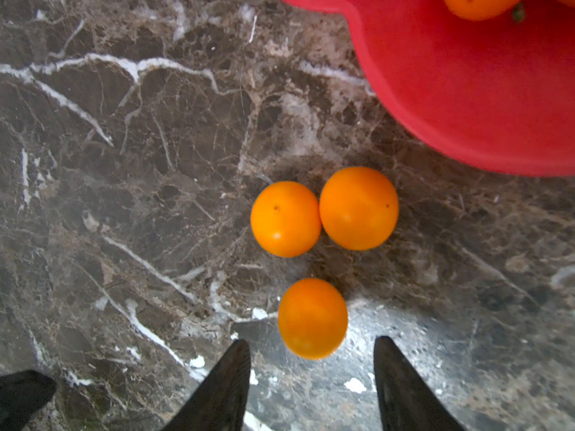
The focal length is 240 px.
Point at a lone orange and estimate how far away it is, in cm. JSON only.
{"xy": [312, 318], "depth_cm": 10.3}
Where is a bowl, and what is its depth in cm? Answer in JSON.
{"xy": [510, 109], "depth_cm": 6.9}
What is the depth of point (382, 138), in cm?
11.6
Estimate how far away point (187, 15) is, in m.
0.14
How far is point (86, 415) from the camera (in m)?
0.20
